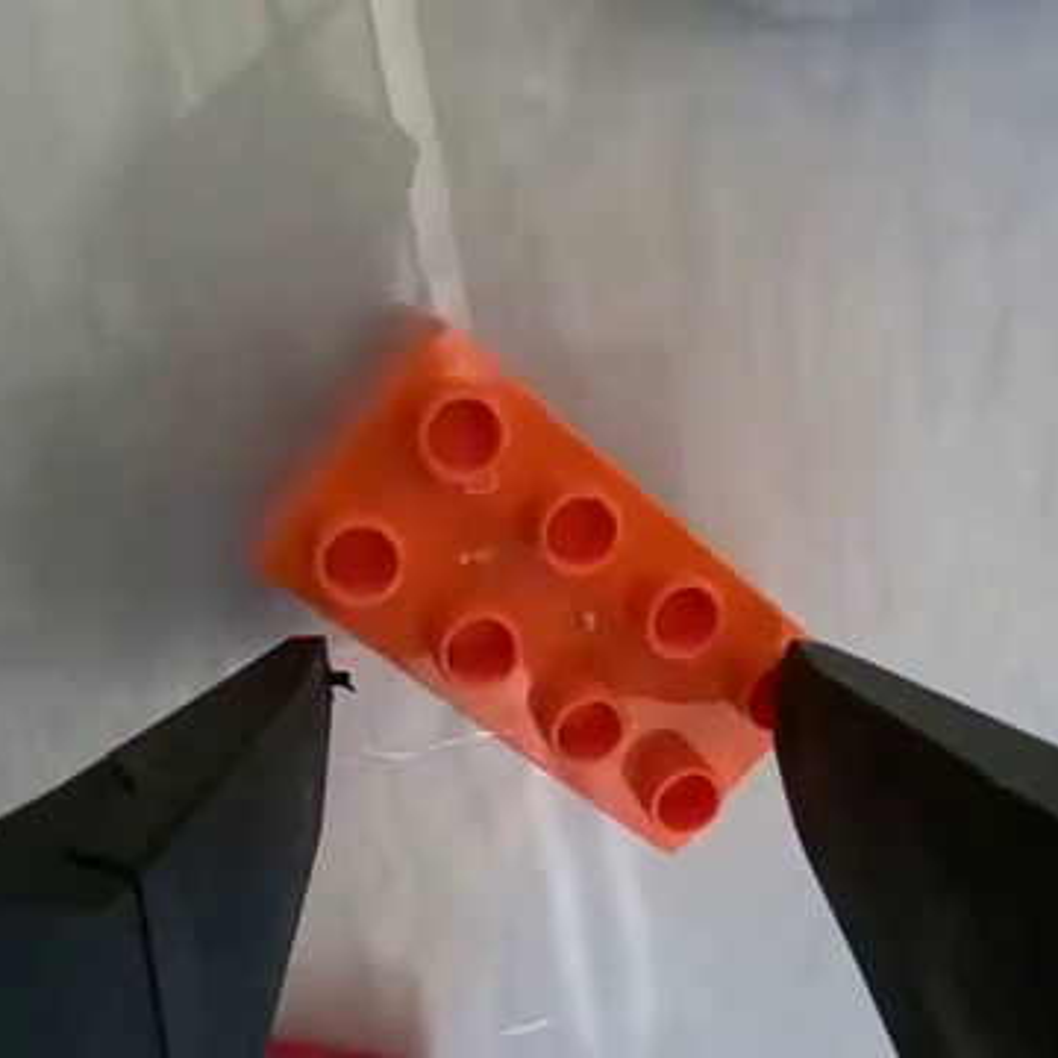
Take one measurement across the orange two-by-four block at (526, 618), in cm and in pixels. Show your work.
Physical size: about 2.9 cm
Edge pixels: (453, 704), (639, 488)
Size in the image = sqrt((639 - 453)^2 + (704 - 488)^2) = 285 px
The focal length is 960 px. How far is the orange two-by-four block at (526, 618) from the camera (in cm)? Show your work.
Depth = focal length * physical size / size in the image = 960 * 2.9 / 285 = 9.8 cm
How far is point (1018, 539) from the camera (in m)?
0.13
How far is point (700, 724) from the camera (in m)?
0.10
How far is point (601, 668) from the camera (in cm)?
10.2
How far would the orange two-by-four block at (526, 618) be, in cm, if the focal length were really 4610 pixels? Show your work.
Depth = focal length * physical size / size in the image = 4610 * 2.9 / 285 = 46.9 cm
